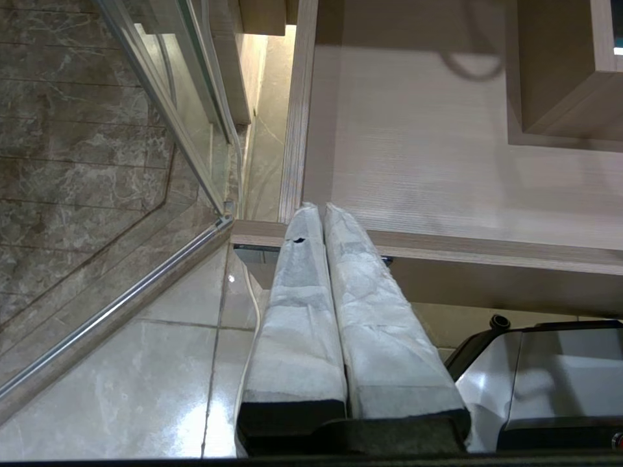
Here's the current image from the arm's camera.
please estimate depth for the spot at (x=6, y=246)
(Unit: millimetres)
675 millimetres.

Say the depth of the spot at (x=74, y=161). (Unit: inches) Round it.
28 inches.

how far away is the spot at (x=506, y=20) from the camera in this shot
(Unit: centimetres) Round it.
53 centimetres.

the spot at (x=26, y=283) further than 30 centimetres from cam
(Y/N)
Y.

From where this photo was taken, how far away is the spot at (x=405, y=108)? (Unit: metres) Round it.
0.50 metres.

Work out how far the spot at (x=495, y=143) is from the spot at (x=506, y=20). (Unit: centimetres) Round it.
16 centimetres.

